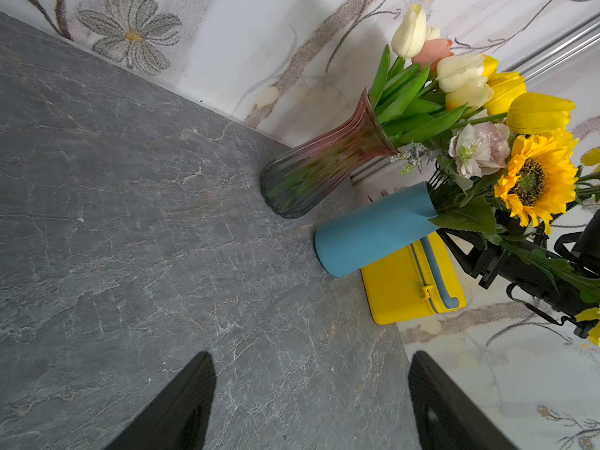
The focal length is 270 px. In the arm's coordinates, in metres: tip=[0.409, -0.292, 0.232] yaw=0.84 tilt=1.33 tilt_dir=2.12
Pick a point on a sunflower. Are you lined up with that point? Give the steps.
Sunflower: at (535, 188)
Where the gripper would land if it went straight down: (88, 420)
Gap right in the image ≈ 0.213 m
Gap up in the image ≈ 0.172 m
Image right, in the arm's axes = (cos(yaw), sin(yaw)) = (cos(0.84), sin(0.84)) = (0.667, 0.745)
Image up, in the arm's axes = (-sin(yaw), cos(yaw)) = (-0.745, 0.667)
Move = gap right × image right + gap up × image up = 0.213 × (0.667, 0.745) + 0.172 × (-0.745, 0.667) = (0.014, 0.273) m
Goal = tip + move = (0.409, -0.292) + (0.014, 0.273) = (0.423, -0.019) m
Distance to move = √(0.014² + 0.273²) = 0.273 m
Lined up (within 0.02 m)? 0.273 ≥ 0.02, so no
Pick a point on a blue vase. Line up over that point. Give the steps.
Blue vase: at (363, 236)
Where the gripper would land if it went straight down: (88, 420)
Gap right in the image ≈ 0.250 m
Gap up in the image ≈ 0.242 m
Image right, in the arm's axes = (cos(yaw), sin(yaw)) = (cos(0.84), sin(0.84)) = (0.667, 0.745)
Image up, in the arm's axes = (-sin(yaw), cos(yaw)) = (-0.745, 0.667)
Move = gap right × image right + gap up × image up = 0.250 × (0.667, 0.745) + 0.242 × (-0.745, 0.667) = (-0.014, 0.348) m
Goal = tip + move = (0.409, -0.292) + (-0.014, 0.348) = (0.395, 0.056) m
Distance to move = √((-0.014)² + 0.348²) = 0.348 m
Lined up before moving (within 0.02 m)? 0.348 ≥ 0.02, so no
